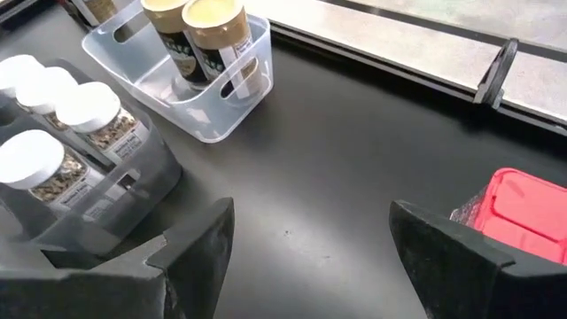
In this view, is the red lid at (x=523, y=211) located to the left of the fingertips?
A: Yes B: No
B
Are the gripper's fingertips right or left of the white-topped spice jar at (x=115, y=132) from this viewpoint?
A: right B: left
A
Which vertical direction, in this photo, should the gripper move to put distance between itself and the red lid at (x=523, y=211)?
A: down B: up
B
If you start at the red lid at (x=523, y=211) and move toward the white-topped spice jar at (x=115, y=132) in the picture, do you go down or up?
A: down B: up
B
